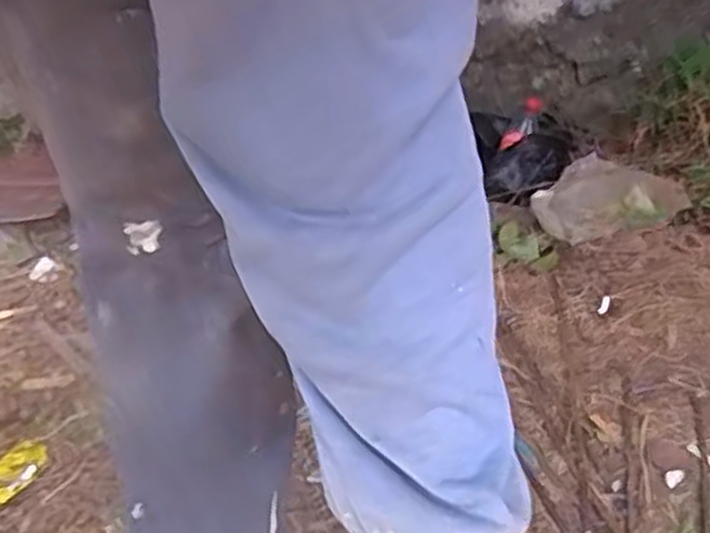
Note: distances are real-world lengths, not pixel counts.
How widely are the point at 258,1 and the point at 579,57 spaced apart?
124.4 centimetres

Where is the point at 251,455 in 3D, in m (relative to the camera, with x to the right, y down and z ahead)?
(-0.057, 0.107, 0.479)

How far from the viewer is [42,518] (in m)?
0.829

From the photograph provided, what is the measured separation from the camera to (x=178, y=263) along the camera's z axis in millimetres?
422

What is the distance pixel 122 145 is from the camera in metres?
0.395

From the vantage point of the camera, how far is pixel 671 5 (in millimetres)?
1294

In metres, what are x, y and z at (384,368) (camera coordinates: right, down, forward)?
(0.012, 0.038, 0.308)

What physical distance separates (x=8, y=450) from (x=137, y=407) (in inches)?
21.53

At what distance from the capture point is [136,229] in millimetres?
419

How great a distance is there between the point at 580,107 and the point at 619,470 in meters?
0.779

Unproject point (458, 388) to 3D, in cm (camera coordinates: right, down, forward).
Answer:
(4.1, 4.7, 31.6)

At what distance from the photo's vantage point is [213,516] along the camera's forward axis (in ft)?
1.597

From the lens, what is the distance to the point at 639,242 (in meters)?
1.143

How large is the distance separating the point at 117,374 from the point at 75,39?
182 mm

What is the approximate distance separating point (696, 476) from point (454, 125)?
615 millimetres

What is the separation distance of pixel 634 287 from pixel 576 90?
1.521 feet

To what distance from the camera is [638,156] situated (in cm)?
138.2

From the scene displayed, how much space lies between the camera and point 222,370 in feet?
1.474
